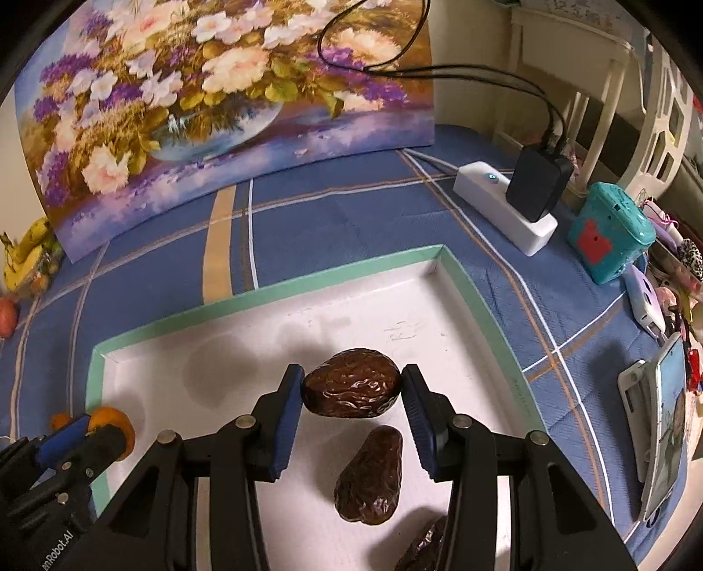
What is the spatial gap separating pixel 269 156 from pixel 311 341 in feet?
0.77

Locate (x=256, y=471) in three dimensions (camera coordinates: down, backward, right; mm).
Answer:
(48, -61, -26)

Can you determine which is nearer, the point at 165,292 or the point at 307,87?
the point at 165,292

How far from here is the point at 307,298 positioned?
7.05 inches

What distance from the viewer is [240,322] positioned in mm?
177

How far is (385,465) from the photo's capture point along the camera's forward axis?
0.11 m

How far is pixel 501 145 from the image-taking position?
0.36 meters

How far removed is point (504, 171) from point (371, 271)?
28.0 centimetres

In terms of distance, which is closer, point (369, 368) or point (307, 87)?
point (369, 368)

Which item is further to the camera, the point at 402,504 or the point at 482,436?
the point at 402,504

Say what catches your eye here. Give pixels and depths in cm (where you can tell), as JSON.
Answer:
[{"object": "teal box", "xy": [610, 233]}, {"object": "white power strip", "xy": [505, 211], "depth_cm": 21.2}, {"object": "dark wrinkled date", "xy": [351, 388], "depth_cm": 10.3}]

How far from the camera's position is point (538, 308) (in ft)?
0.58

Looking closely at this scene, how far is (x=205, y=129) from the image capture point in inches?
8.95

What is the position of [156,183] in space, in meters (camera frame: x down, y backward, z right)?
(-0.145, -0.245, -0.239)

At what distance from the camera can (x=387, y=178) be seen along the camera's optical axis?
0.897 feet

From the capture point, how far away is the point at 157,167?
0.764 feet

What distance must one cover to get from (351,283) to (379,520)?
5.67 inches

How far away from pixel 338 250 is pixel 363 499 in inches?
6.90
